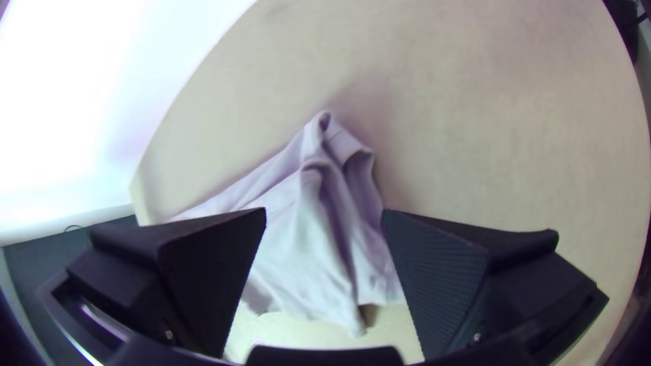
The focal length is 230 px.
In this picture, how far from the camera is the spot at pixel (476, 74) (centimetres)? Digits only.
13.1
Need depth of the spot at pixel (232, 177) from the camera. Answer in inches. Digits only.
10.7
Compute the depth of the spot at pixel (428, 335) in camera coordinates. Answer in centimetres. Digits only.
6.4
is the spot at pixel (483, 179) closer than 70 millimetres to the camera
Nope.
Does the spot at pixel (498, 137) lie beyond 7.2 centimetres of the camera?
Yep.
